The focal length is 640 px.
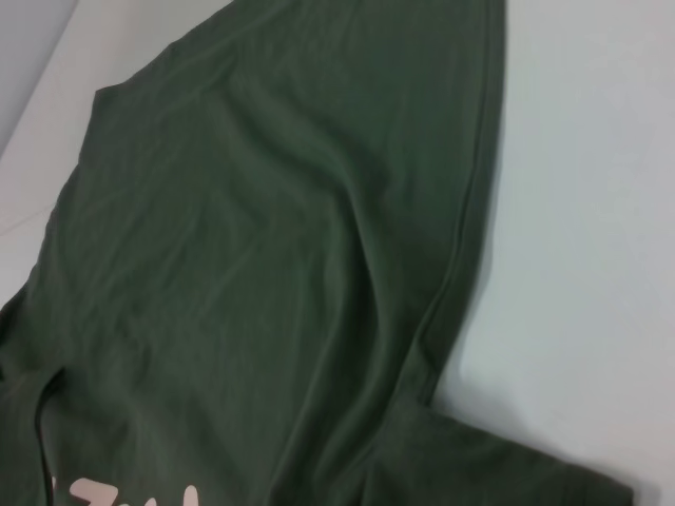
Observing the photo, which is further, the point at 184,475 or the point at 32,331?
the point at 32,331

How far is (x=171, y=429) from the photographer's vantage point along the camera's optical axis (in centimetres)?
35.8

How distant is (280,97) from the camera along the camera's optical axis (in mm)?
471

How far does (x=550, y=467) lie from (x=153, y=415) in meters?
0.240

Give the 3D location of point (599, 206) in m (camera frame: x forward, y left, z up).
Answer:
(0.256, -0.102, 0.020)

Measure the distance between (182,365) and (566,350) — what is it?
23.3cm

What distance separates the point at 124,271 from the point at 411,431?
1.047 ft

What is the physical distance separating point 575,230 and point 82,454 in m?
0.313

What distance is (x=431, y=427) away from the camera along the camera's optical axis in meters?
0.249

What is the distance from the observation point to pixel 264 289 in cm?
36.7

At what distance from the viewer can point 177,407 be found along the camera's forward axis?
1.196 ft

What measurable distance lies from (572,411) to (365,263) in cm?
12.8

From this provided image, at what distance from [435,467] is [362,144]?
0.651 ft

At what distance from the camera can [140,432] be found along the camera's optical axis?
0.375 meters

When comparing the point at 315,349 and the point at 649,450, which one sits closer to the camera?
the point at 649,450

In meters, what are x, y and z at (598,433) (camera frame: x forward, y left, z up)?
(0.213, -0.084, -0.059)

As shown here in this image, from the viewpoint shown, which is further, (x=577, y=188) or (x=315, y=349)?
(x=315, y=349)

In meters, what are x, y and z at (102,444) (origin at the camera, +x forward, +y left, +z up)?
(0.391, 0.146, -0.114)

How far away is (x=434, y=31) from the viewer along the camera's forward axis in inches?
15.30

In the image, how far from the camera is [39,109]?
96.9 cm

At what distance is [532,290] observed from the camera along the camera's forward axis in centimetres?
25.5

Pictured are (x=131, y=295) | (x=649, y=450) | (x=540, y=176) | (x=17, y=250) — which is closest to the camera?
(x=649, y=450)

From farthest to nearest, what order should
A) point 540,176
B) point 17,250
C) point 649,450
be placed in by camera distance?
point 17,250, point 540,176, point 649,450
